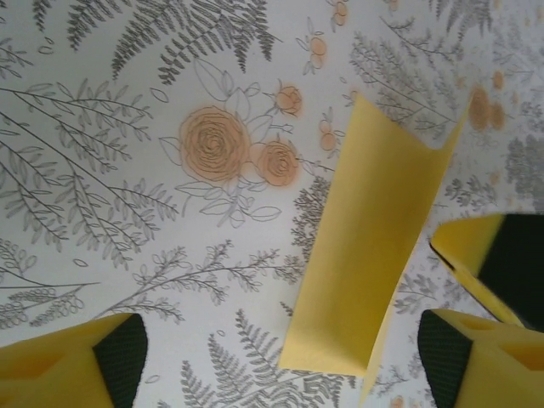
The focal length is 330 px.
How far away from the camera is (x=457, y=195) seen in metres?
0.313

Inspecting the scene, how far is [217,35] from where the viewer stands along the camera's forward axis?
17.4cm

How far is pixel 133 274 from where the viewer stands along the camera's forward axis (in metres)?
0.154

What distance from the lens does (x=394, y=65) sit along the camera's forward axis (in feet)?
0.841

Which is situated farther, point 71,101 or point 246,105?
point 246,105

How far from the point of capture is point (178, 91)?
16.4cm

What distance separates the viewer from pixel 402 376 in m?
0.272

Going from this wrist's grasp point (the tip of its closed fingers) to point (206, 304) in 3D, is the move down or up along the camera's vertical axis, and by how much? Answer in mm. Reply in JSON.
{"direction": "down", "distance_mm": 19}

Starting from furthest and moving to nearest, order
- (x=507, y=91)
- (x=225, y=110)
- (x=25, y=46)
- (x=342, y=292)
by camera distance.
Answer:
(x=507, y=91) > (x=342, y=292) > (x=225, y=110) > (x=25, y=46)

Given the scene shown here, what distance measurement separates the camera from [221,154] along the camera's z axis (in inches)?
6.99

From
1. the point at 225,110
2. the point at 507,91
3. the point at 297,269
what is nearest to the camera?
the point at 225,110

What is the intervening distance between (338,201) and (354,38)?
11.5cm

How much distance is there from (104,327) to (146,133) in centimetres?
10.1

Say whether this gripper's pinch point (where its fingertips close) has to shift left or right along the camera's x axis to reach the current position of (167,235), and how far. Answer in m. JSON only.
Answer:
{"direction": "left", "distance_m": 0.054}

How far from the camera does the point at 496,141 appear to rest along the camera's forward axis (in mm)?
356

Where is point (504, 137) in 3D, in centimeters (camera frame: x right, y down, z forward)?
(25.6, -7.5, 36.5)

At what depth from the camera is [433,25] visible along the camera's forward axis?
28.5cm

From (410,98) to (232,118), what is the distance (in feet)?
0.542

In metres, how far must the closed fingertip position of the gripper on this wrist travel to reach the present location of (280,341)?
0.119

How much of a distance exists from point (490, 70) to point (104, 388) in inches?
16.58

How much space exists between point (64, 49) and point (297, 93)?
0.122 m

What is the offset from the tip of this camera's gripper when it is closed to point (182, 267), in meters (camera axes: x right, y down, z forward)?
(-0.049, -0.003, 0.073)

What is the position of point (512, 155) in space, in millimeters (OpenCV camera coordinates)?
(273, -56, 378)

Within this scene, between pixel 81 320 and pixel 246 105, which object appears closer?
pixel 81 320

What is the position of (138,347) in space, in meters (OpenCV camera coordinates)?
(-0.038, 0.039, 0.091)

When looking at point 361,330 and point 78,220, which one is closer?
point 78,220

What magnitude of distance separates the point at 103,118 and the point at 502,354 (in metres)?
0.161
